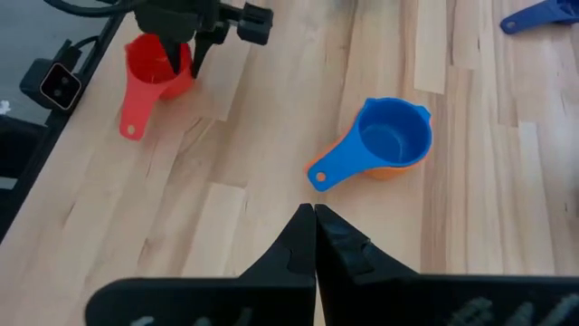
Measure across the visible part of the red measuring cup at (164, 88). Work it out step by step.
Actual span ≈ 7.0 cm
Edge pixels: (127, 86), (186, 90)
Span in pixels = √((186 - 127)² + (90 - 86)²) = 59 px
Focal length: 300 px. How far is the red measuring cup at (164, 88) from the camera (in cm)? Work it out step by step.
Distance from the camera = focal length × actual span / span in pixels = 300 × 7.0 / 59 = 35.6 cm
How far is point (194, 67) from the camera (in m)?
0.355
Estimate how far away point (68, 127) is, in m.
0.364
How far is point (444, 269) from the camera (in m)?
0.313
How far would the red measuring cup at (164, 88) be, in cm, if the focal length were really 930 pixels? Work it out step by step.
Distance from the camera = focal length × actual span / span in pixels = 930 × 7.0 / 59 = 110.3 cm
